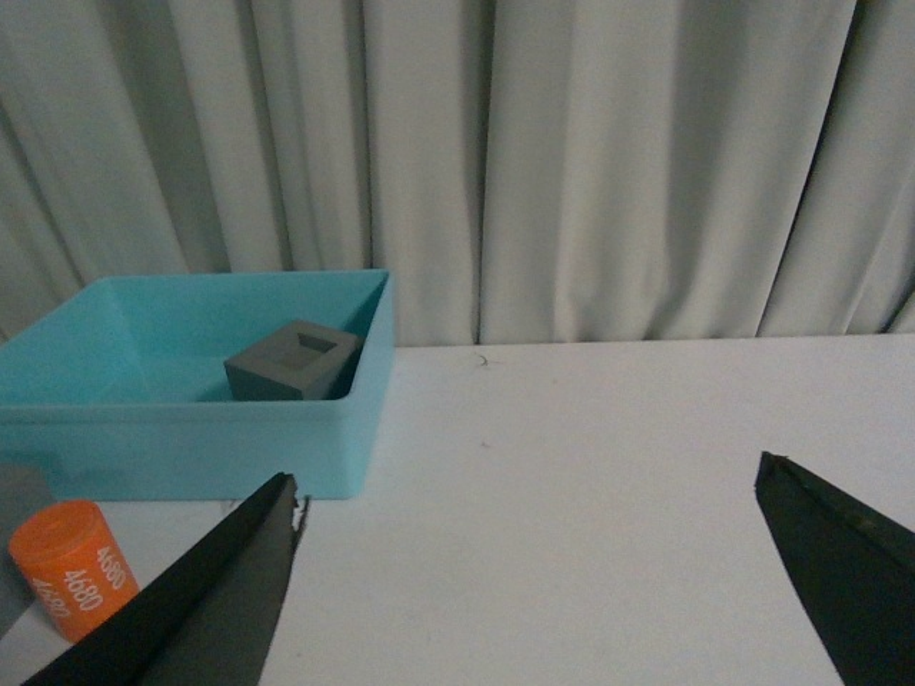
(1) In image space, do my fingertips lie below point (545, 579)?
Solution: no
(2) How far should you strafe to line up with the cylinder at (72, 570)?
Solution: left by 22.8 centimetres
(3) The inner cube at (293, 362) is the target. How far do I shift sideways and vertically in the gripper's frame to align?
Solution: left by 15.1 centimetres / down by 18.5 centimetres
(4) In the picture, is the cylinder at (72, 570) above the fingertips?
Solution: no
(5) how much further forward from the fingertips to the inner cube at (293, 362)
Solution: roughly 34.3 centimetres
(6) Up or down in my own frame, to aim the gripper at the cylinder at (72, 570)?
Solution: down
